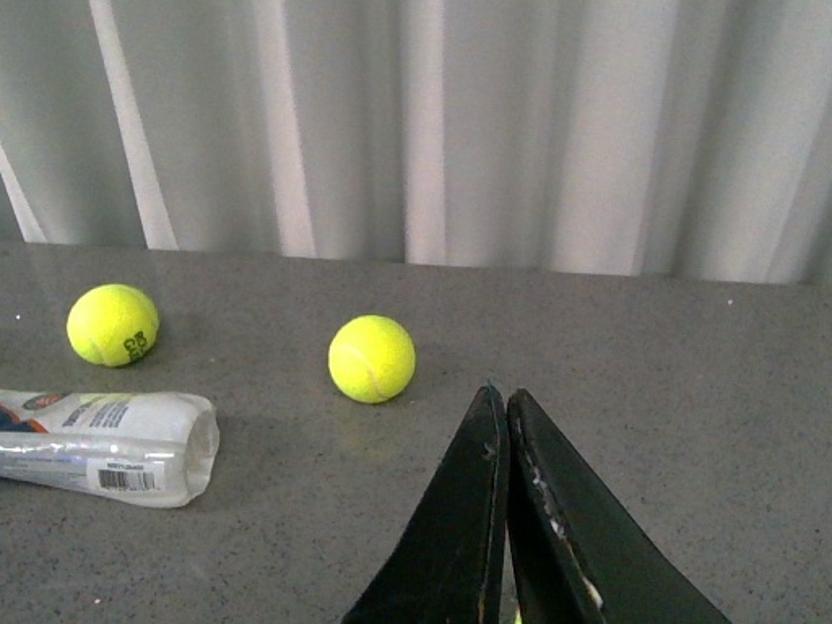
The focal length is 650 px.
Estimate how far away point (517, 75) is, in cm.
62.0
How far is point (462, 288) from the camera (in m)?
0.668
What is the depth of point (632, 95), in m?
0.598
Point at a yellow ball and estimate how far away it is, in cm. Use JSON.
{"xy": [372, 358], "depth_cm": 48.3}
